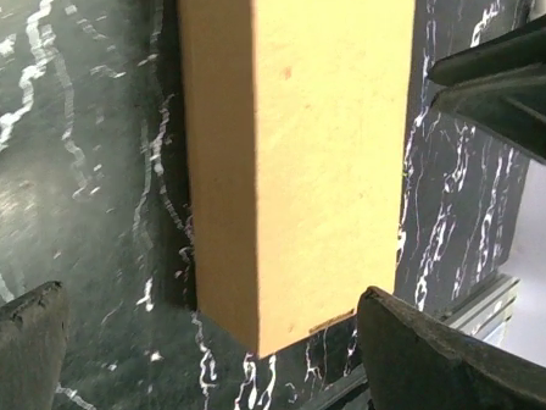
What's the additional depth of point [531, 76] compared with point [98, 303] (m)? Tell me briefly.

Close to 0.082 m.

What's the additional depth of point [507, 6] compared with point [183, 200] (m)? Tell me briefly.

Close to 0.267 m.

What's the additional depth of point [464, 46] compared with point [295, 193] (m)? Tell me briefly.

Close to 0.237 m.

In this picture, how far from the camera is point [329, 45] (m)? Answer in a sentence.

That's 0.213 m.

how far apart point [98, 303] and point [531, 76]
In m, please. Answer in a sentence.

The distance is about 0.255 m.

